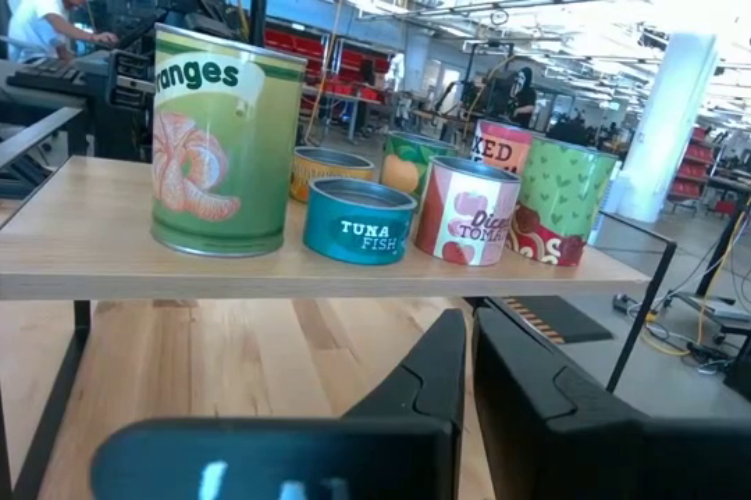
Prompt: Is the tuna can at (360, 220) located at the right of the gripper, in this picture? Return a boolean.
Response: false

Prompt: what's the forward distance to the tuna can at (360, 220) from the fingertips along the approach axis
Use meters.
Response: approximately 0.157 m

